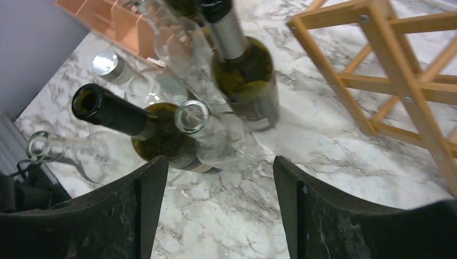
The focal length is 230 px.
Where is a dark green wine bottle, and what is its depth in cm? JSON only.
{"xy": [99, 108], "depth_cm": 16.7}
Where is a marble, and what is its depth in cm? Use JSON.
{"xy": [219, 222], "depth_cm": 41.1}
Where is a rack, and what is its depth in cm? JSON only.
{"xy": [414, 86], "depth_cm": 22.6}
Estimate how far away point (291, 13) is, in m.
0.476
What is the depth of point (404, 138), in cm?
32.6
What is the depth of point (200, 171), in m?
0.358
